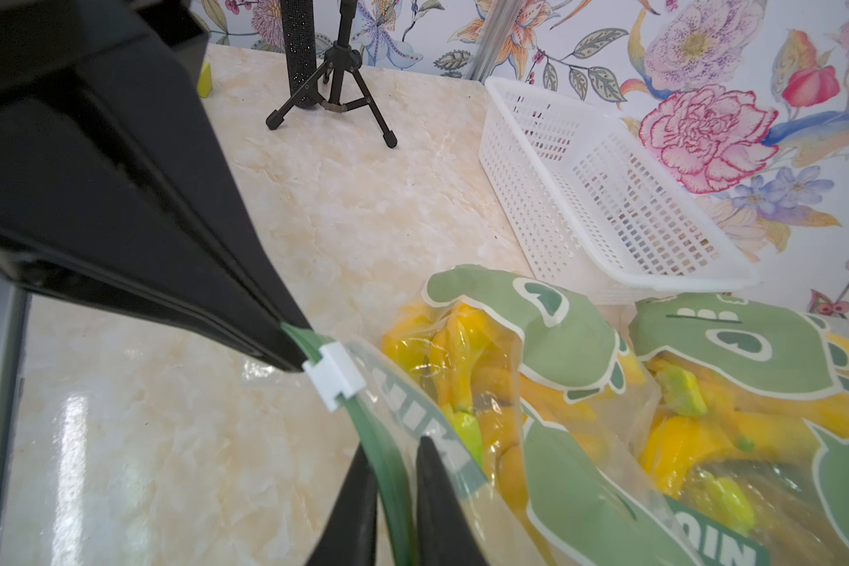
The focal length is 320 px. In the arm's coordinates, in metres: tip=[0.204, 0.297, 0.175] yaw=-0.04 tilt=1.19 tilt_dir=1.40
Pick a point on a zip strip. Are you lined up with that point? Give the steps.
Zip strip: pixel (369, 424)
Going straight down, the gripper lands at: (403, 459)
Gap right in the image ≈ -0.014 m
Gap up in the image ≈ 0.003 m
Image right, in the arm's axes = (cos(yaw), sin(yaw)) = (cos(-0.04), sin(-0.04)) = (0.999, -0.040)
Image up, in the arm's axes = (-sin(yaw), cos(yaw)) = (0.040, 0.999)
Move = gap right × image right + gap up × image up = -0.014 × (0.999, -0.040) + 0.003 × (0.040, 0.999) = (-0.014, 0.004) m
Target = tip + move = (0.204, 0.297) + (-0.014, 0.004) = (0.190, 0.301) m
Length of the move = √((-0.014)² + 0.004²) = 0.015 m
Lined up (within 0.02 m)? 0.015 < 0.02, so yes
